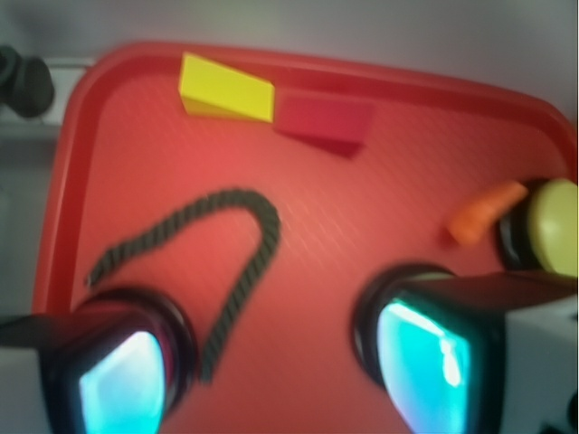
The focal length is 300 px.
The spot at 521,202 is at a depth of 0.19m.
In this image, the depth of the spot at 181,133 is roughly 0.20m.
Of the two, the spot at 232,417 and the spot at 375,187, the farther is the spot at 375,187.
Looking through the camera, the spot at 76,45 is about 0.20m away.
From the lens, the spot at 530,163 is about 0.22m away.
